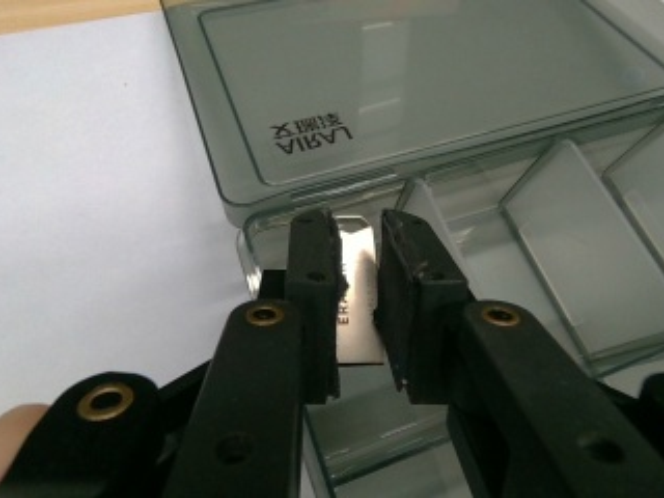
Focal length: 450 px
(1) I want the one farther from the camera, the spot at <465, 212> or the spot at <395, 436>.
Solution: I think the spot at <465, 212>.
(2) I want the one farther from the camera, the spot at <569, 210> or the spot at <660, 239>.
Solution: I think the spot at <660, 239>.
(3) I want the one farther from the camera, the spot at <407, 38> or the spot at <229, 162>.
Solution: I think the spot at <407, 38>.
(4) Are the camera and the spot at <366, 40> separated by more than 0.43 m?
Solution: no
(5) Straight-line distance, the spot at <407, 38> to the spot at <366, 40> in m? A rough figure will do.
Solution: Straight line: 0.02 m.
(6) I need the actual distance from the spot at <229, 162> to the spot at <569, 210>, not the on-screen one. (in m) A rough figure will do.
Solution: My estimate is 0.11 m.
